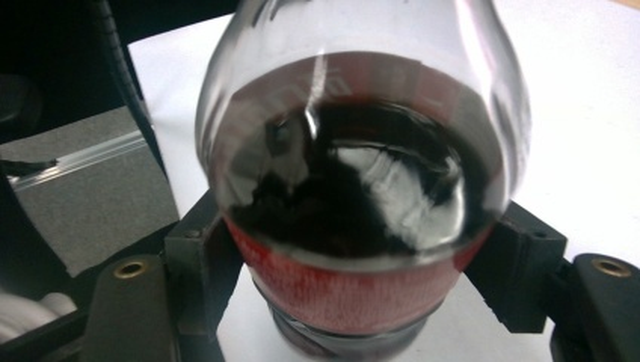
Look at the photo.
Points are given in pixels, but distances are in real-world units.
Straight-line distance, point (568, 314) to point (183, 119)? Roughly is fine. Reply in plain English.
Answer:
Somewhere around 293 millimetres.
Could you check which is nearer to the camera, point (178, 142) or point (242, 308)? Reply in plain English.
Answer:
Point (242, 308) is closer to the camera.
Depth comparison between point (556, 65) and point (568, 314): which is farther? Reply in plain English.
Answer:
Point (556, 65), it's more distant.
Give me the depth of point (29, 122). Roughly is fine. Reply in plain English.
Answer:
That's 279 millimetres.
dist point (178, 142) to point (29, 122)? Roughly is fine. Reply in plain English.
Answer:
Roughly 134 millimetres in a straight line.
